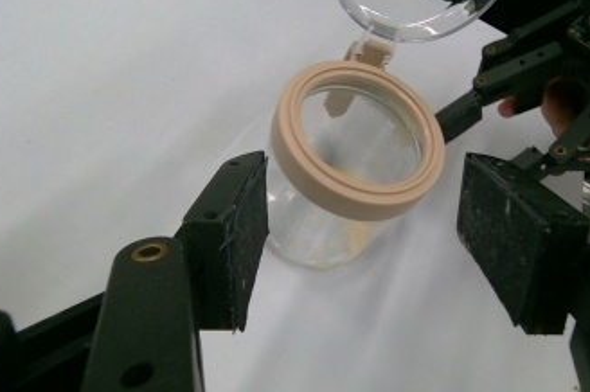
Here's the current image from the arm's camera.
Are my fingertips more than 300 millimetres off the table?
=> No
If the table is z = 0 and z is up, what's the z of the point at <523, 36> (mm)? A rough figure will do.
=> 111 millimetres
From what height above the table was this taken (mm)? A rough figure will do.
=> 221 millimetres
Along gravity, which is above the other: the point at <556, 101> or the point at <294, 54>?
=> The point at <556, 101>
